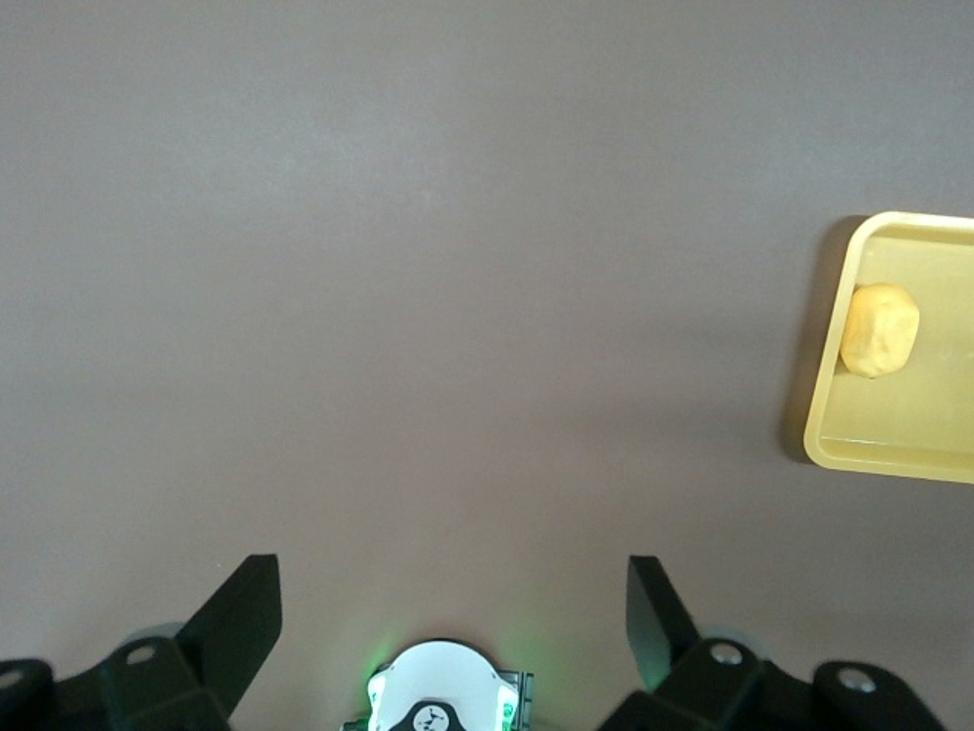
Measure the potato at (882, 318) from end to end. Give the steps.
Physical size ≈ 8.9 cm
Edge pixels: (869, 377), (891, 285)
Size in the image = √((891 − 869)² + (377 − 285)²) = 95 px
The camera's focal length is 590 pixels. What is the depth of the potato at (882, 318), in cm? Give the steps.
Distance from the camera = focal length × physical size / size in the image = 590 × 8.9 / 95 = 55.3 cm
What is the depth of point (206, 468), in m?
0.69
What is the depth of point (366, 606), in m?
0.71
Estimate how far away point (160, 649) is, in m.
0.11
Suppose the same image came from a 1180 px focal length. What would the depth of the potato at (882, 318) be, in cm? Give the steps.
Distance from the camera = focal length × physical size / size in the image = 1180 × 8.9 / 95 = 110.5 cm
